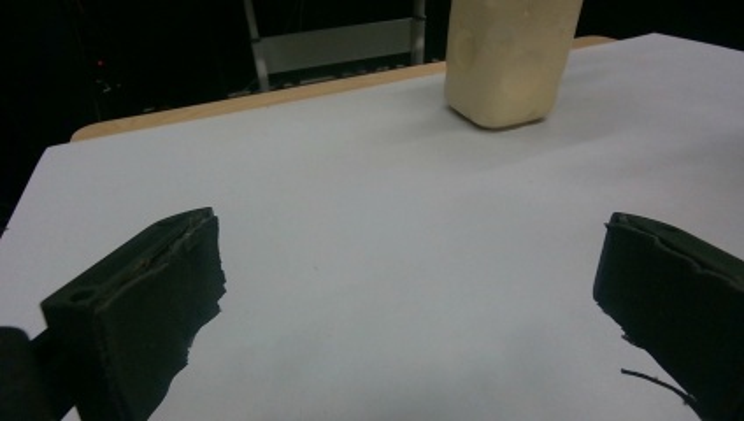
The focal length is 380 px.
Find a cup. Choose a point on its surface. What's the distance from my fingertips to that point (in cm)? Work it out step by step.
Where the fingertips would meet: pixel (404, 236), depth ≈ 11.4 cm
Cup: pixel (509, 60), depth ≈ 29.5 cm
Forward = object depth − fingertip depth = 29.5 − 11.4 = 18.1 cm
Right of the fingertips ≈ 9.7 cm
Down from the fingertips ≈ -12.4 cm
Total distance = √(forward² + right² + down²) = √(18.1² + 9.7² + (-12.4)²) = 24.0 cm
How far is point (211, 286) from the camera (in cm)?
8.3
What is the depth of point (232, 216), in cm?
25.3
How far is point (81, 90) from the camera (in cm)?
115.2
